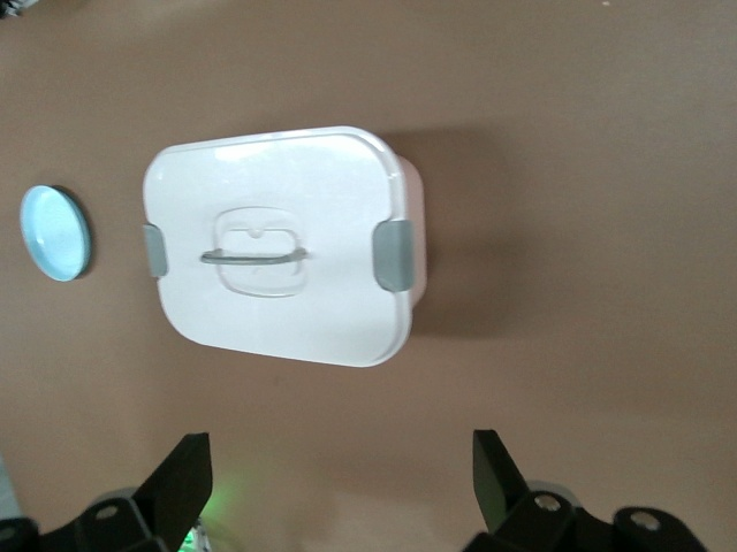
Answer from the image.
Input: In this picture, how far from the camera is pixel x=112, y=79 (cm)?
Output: 72.1 cm
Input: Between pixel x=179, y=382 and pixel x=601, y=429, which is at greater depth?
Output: pixel x=179, y=382
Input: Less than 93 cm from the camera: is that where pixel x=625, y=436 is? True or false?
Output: true
